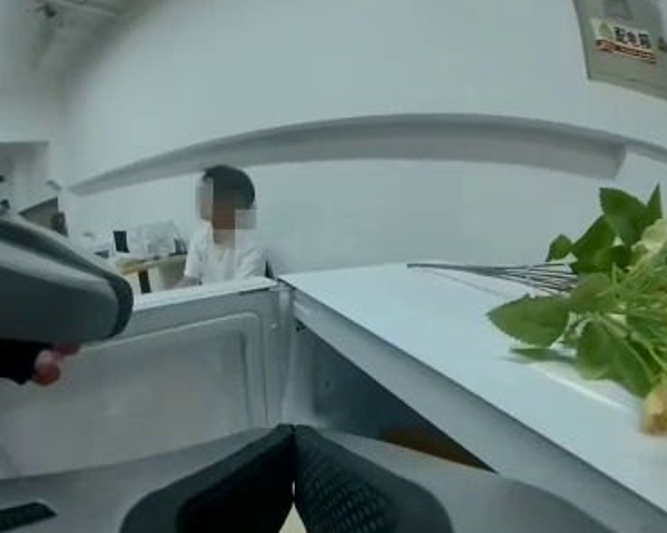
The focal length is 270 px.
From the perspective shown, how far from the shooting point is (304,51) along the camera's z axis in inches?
45.17

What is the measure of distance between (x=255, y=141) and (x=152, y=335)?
1.532 metres

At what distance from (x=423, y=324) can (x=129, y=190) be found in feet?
8.913

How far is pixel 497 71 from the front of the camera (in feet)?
2.925

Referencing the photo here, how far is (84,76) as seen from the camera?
1.898 m

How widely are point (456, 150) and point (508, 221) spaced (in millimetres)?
376

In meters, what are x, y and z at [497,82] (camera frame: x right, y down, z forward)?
(0.649, -0.710, 0.901)

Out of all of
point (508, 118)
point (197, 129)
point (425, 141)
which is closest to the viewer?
point (508, 118)

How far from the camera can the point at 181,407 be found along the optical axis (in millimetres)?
225

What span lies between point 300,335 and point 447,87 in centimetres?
116.1

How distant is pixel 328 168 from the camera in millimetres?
1363

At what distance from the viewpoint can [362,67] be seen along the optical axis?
1076 millimetres

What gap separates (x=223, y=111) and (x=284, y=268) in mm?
982

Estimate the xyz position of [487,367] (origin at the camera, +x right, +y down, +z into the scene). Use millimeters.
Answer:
(83, 52, 133)

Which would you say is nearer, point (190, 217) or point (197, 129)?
point (197, 129)

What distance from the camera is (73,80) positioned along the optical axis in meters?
2.007

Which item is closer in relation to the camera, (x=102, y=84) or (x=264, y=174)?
(x=264, y=174)

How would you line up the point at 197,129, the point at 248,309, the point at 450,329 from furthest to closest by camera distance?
1. the point at 197,129
2. the point at 248,309
3. the point at 450,329

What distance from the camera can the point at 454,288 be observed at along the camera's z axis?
0.878 feet

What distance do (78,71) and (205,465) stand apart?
4.017 metres

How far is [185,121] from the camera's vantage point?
1.489 metres

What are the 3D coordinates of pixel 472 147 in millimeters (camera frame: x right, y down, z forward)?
(610, -518, 1113)

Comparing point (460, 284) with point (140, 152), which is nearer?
point (460, 284)
